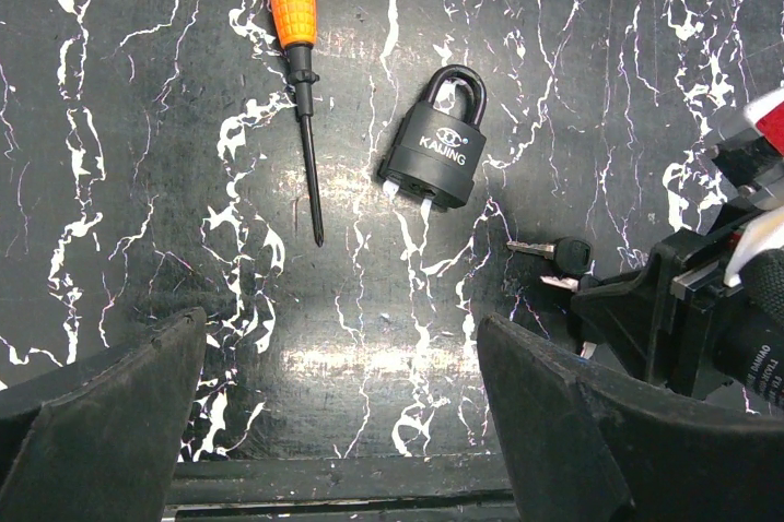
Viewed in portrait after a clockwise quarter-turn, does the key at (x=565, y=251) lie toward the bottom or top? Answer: bottom
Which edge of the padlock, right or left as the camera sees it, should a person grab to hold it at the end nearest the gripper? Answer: left
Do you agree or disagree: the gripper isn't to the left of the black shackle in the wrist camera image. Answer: disagree
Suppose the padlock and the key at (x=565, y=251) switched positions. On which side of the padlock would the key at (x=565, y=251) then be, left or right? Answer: left
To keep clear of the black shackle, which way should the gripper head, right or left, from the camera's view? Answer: left
